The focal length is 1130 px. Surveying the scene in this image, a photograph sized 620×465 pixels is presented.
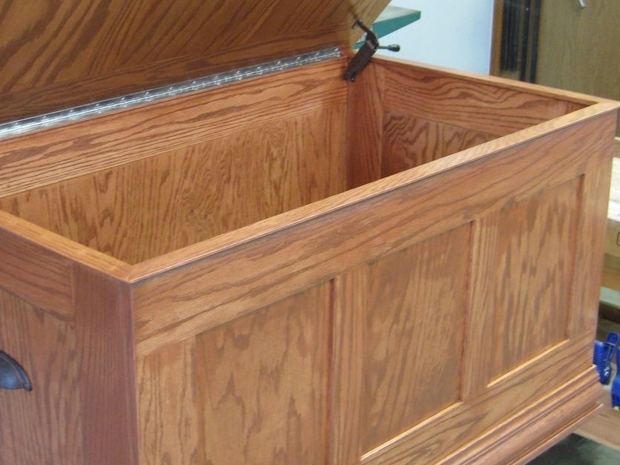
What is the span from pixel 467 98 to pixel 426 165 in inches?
23.0

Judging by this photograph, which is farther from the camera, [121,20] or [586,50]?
[586,50]

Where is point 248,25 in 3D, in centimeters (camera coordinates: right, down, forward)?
(-11, -38, 204)

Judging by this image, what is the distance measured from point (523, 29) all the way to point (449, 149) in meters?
3.30

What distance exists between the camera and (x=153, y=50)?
1.88 meters

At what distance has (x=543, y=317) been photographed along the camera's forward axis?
6.27 feet

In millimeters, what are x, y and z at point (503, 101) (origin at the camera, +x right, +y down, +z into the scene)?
(343, -234, 2040)

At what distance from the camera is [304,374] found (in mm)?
1463

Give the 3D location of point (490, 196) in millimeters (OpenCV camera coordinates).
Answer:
(263, -52, 1680)

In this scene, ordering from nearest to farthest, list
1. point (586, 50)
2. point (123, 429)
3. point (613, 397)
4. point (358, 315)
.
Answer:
point (123, 429) → point (358, 315) → point (613, 397) → point (586, 50)

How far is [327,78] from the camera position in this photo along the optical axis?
2.29m

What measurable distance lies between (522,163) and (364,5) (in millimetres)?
672

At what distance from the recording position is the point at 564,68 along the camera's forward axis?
519 cm

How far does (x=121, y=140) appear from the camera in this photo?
1.90 meters

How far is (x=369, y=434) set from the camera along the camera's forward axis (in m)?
1.60

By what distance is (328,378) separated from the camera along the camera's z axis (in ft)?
4.92

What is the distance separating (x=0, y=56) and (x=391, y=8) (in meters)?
2.73

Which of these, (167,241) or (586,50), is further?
(586,50)

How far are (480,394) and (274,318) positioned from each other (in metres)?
0.54

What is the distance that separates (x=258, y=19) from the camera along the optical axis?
2038 mm

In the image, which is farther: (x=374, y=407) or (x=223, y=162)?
(x=223, y=162)

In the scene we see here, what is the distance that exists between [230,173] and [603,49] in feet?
10.7

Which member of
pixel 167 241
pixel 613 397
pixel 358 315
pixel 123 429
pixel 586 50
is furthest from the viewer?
pixel 586 50
